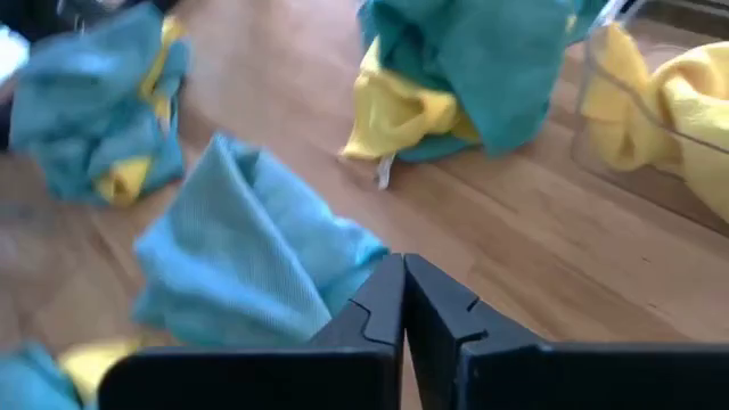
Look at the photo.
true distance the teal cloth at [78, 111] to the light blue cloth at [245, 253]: 27.1 cm
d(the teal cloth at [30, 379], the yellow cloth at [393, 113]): 35.8 cm
